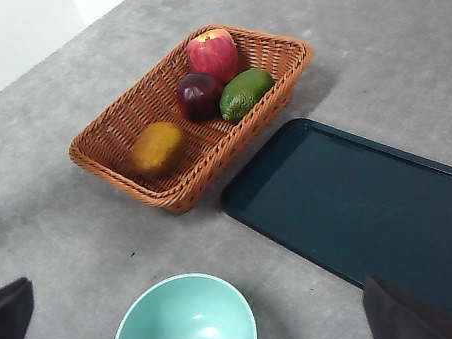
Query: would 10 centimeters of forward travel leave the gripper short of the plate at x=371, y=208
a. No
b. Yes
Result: b.
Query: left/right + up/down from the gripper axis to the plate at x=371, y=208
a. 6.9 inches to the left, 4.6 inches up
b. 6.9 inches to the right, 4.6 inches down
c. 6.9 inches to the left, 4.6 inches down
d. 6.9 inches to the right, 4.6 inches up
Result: b.
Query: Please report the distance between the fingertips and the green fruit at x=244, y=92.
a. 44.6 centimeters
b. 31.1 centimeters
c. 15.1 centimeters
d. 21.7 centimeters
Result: a.
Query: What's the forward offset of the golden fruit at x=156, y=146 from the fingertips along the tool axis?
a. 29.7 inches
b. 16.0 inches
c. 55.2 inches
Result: b.
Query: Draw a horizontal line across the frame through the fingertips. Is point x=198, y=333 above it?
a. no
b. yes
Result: a.
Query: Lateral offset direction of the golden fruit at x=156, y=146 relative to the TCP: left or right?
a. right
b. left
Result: b.
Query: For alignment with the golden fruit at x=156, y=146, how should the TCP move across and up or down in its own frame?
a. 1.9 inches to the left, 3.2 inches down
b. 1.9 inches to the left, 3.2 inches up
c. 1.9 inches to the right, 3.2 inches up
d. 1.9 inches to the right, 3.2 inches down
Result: a.
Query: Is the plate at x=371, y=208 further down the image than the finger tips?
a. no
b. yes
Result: a.
